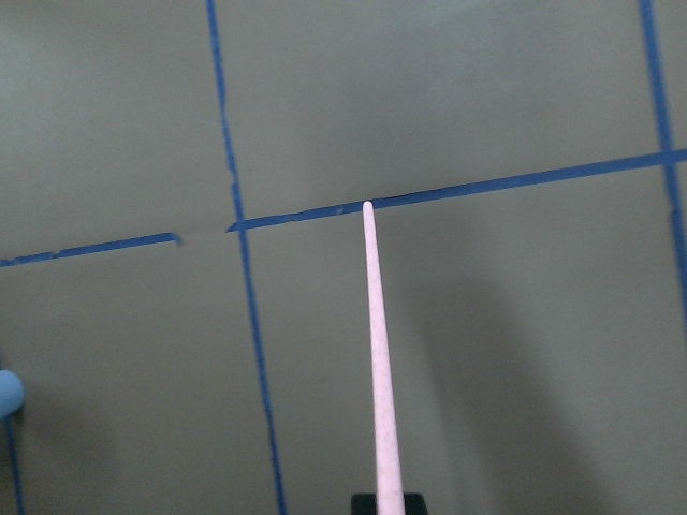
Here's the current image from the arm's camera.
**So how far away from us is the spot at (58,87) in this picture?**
I'd say 0.589 m.

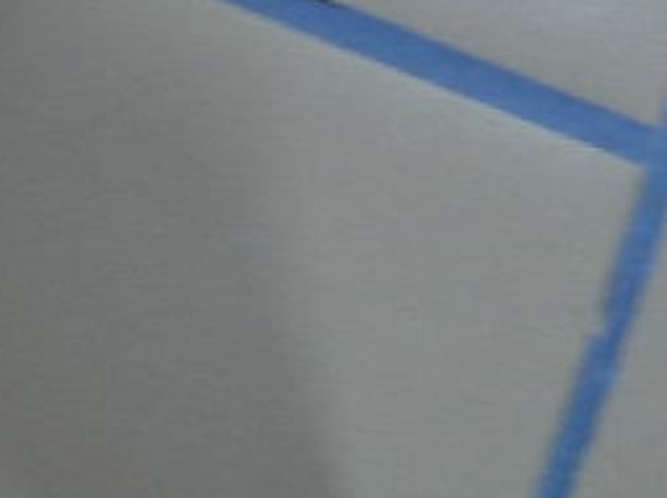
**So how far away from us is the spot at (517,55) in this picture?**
I'd say 0.289 m.

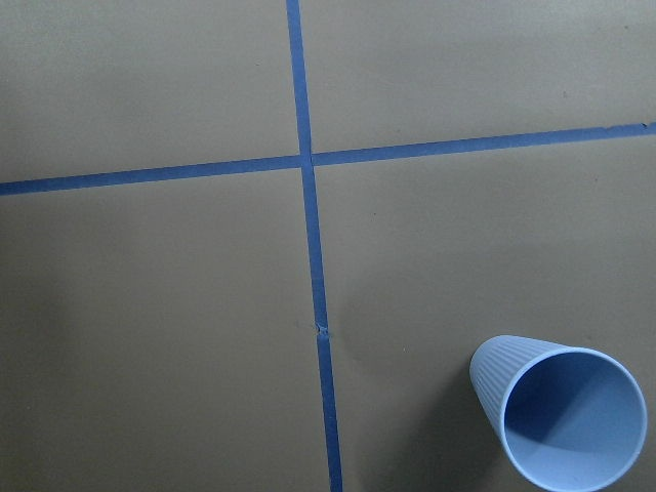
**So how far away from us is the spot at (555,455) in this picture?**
I'd say 0.303 m.

